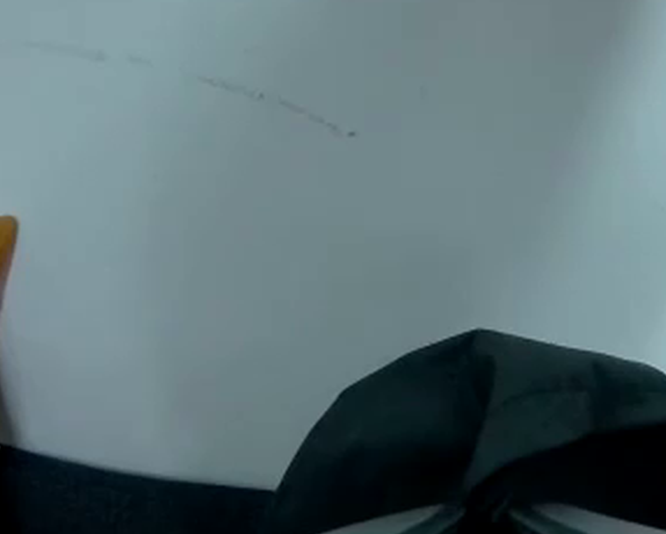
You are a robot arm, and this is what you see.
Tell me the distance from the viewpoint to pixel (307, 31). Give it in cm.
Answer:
Roughly 21.3 centimetres from the viewpoint.
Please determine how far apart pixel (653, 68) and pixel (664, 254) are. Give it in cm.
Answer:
Around 19.6 centimetres.
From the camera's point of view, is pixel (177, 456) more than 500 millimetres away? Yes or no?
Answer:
no
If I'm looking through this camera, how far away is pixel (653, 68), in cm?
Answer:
The depth is 22.0 centimetres.
